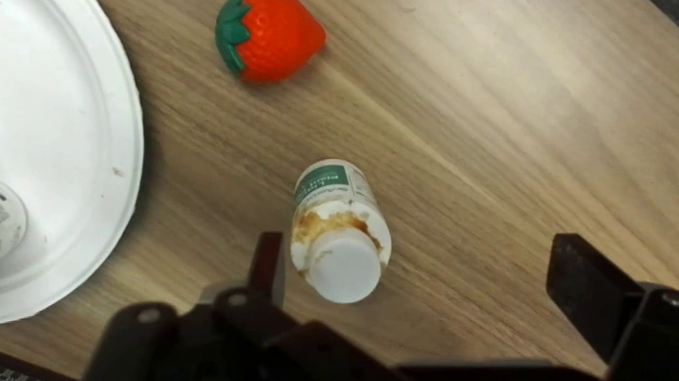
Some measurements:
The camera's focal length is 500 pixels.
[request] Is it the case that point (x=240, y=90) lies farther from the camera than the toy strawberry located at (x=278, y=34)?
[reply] Yes
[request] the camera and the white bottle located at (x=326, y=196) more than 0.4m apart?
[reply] No
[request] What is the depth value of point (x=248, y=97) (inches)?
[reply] Close to 10in.
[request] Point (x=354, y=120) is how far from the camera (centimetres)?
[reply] About 27cm.
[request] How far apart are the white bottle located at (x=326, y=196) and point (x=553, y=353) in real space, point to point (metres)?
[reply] Roughly 0.20m in a straight line.
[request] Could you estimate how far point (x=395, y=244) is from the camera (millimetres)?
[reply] Roughly 287mm.
